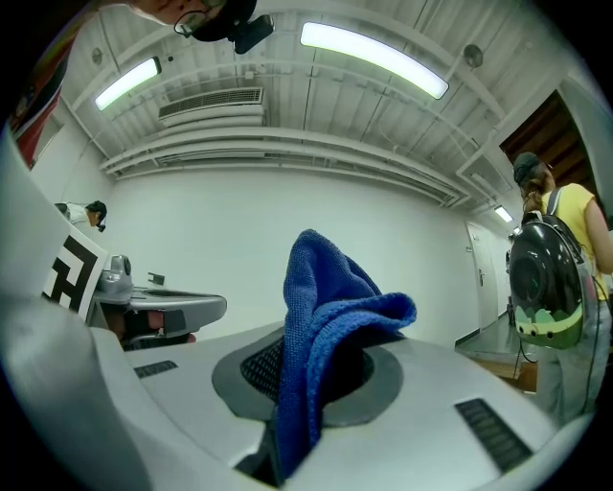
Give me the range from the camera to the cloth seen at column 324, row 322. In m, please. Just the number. 0.08
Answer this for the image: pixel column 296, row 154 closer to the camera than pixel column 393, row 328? no
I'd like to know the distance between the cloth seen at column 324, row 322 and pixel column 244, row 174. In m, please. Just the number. 2.11
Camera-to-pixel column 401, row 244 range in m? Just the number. 1.68
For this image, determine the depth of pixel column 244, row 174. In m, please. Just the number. 1.70
